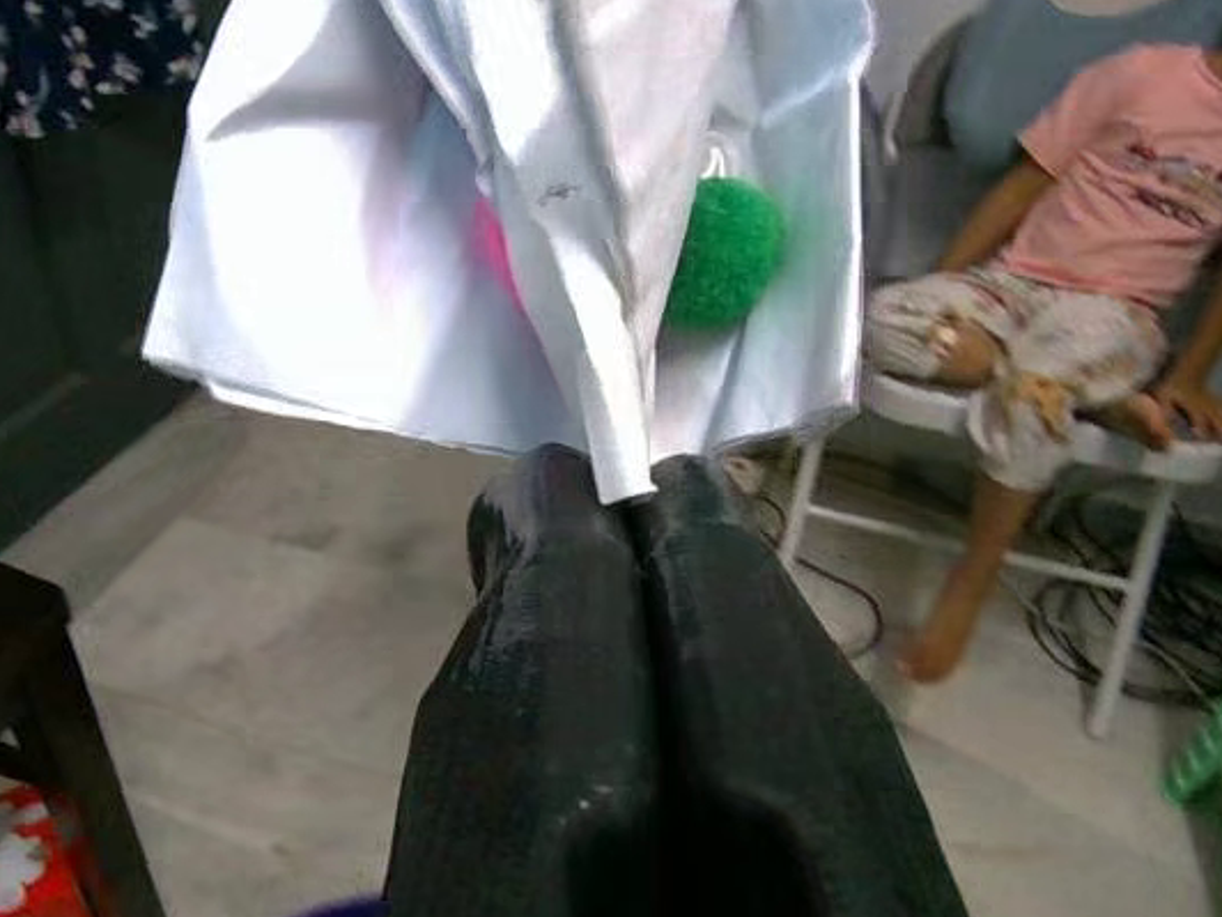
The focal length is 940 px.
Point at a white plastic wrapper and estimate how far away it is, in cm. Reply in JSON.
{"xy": [343, 166], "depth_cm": 11.8}
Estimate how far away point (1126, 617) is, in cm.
105.2
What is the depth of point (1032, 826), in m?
0.967
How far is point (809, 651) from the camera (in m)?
0.066
